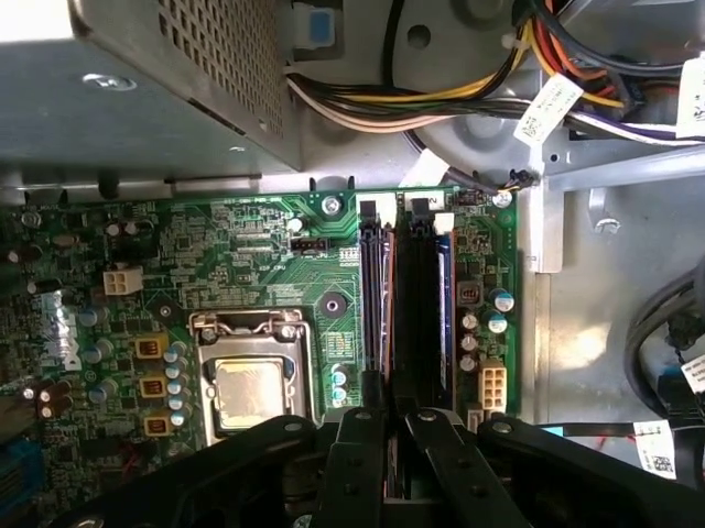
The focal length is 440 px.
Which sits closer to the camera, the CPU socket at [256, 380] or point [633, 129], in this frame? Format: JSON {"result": "point [633, 129]"}
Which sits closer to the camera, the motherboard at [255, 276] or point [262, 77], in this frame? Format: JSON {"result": "point [262, 77]"}
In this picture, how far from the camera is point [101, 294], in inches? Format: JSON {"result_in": 7.6}
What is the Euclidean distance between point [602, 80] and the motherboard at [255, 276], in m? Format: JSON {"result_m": 0.157}
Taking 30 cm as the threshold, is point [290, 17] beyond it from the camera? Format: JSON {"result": false}
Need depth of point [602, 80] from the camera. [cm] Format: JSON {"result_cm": 16.1}
